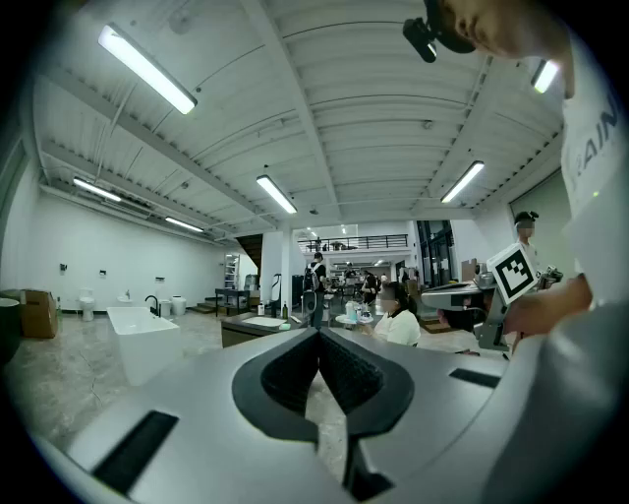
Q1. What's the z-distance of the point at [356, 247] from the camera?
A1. 554.2 centimeters.

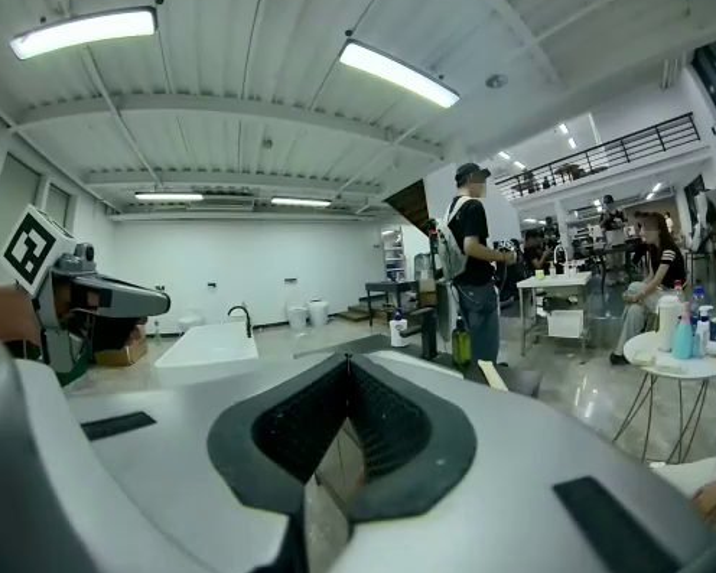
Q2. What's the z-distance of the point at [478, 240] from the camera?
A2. 124.7 centimeters.

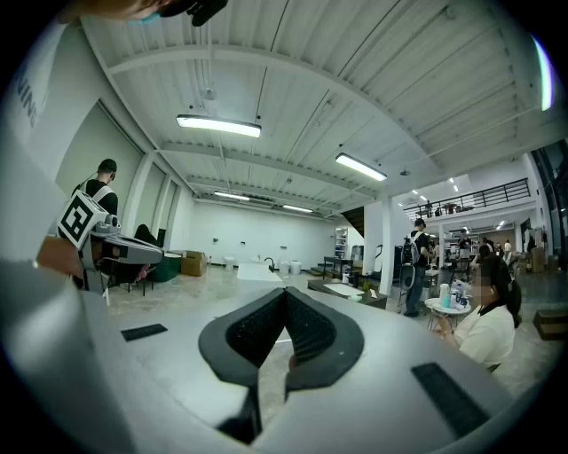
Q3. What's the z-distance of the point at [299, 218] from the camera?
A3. 602.6 centimeters.

